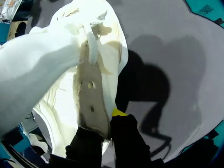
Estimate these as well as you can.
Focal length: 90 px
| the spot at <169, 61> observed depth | 128 mm |
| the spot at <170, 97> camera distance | 139 mm |
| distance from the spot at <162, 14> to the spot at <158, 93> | 157 mm |
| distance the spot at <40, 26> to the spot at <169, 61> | 387 mm |
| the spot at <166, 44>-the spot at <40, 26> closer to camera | the spot at <166, 44> |
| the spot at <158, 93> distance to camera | 144 mm |
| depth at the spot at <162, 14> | 109 mm |
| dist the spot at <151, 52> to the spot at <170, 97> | 94 mm |
